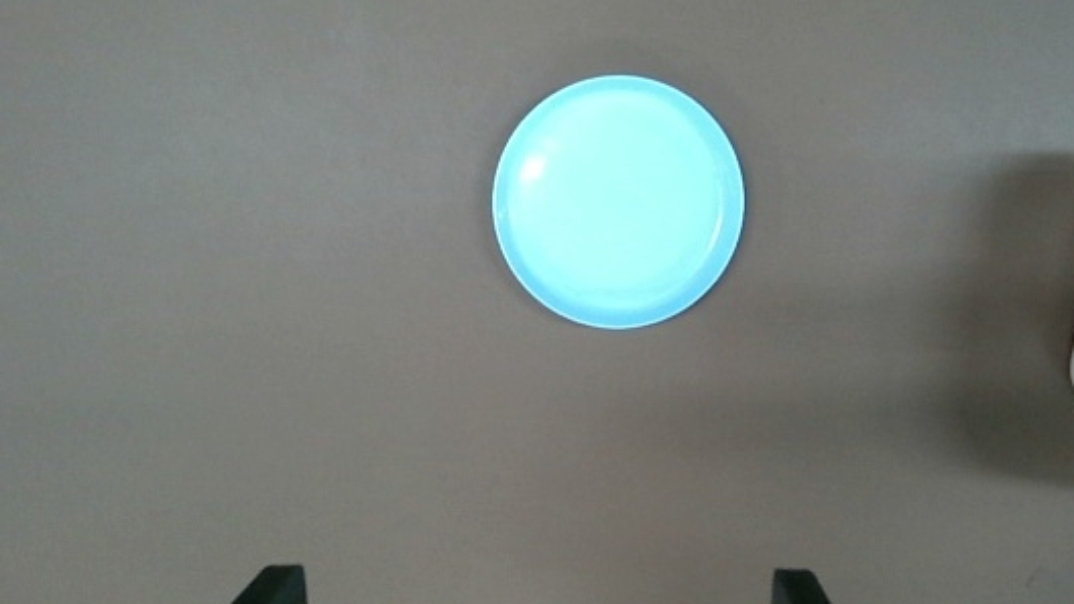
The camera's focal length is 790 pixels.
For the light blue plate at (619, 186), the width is 18.6 cm.
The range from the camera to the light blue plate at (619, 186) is 59.2 cm.
